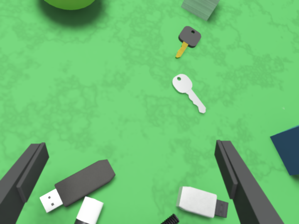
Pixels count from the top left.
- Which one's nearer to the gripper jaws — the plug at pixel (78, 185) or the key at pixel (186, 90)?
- It's the plug.
